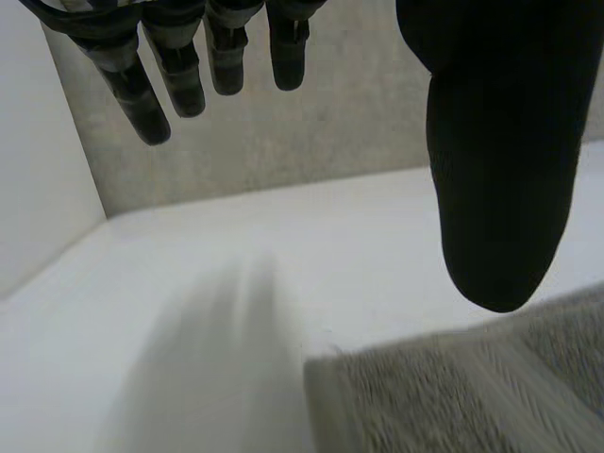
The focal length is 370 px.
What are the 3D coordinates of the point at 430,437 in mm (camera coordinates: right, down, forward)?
(53, 87, 153)

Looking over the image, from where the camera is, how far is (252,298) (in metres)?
0.281

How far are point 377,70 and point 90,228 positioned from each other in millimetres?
476

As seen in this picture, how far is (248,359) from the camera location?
0.705 feet

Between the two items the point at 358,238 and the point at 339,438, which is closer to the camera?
the point at 339,438

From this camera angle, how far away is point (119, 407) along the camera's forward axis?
193mm

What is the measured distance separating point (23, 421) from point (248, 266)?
0.611 ft

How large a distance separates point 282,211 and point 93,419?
329 mm

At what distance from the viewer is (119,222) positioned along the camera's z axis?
54.2 centimetres

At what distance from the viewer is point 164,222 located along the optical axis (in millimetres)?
509

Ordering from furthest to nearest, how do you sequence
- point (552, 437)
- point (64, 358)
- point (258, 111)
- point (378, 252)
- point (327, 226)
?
1. point (258, 111)
2. point (327, 226)
3. point (378, 252)
4. point (64, 358)
5. point (552, 437)

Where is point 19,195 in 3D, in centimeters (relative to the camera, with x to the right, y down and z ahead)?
(-30.4, -3.6, 39.4)

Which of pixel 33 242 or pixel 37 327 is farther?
pixel 33 242

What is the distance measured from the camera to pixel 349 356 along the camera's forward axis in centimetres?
20.6

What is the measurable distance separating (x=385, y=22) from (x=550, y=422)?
1.752 feet

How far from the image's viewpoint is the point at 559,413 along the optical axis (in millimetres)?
155

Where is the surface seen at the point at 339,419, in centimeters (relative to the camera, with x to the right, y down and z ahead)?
(1.7, 8.6, 16.8)

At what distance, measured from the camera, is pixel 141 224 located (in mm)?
520

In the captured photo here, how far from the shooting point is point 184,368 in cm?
21.5

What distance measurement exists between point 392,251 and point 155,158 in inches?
16.21

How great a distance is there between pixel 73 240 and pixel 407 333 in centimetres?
44.3

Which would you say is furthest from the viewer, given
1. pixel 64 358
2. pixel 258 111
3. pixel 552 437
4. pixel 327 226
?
pixel 258 111

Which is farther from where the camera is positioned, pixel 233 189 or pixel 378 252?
pixel 233 189
